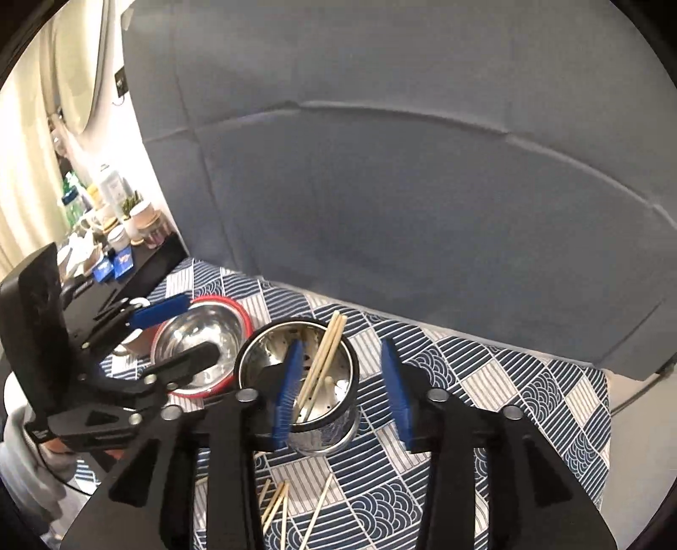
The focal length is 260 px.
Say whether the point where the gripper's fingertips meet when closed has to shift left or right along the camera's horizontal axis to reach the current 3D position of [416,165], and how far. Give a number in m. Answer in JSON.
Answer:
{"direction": "right", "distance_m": 0.078}

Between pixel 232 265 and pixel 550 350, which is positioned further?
pixel 232 265

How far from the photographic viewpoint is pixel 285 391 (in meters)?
0.089

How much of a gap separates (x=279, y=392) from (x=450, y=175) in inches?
9.46

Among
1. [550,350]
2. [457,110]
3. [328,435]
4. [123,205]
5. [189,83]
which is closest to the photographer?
[457,110]

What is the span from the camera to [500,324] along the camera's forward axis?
1.104ft

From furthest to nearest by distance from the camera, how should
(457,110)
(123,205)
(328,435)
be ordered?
(123,205) > (328,435) > (457,110)

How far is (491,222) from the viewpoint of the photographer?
0.239 metres

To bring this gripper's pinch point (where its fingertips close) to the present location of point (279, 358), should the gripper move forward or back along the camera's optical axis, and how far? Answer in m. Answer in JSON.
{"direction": "forward", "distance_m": 0.113}

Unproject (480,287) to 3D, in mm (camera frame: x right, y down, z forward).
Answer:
(187, 7, 306)

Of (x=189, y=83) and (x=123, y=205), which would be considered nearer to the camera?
(x=189, y=83)

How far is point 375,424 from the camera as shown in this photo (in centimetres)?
30.8

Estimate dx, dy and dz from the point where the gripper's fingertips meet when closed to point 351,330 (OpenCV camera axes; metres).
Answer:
(0.022, 0.042, 0.284)

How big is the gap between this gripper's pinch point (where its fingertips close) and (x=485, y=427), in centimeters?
8.1

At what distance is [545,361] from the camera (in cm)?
32.4

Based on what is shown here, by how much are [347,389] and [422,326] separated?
9.84 inches

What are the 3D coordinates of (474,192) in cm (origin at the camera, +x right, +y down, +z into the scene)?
(13.9, -9.0, 22.5)

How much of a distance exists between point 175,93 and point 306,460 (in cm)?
54.7

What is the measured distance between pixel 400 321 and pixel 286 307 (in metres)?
0.197

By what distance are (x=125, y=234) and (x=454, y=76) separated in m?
0.731

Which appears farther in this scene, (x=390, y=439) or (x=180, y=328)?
(x=180, y=328)

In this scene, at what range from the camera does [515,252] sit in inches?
9.76

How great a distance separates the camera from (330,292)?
0.442 metres

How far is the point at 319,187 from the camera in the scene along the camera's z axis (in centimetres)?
29.8

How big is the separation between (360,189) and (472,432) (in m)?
0.265

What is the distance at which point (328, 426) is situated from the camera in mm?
186

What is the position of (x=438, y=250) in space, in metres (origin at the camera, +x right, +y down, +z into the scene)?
(0.122, -0.037, 0.296)
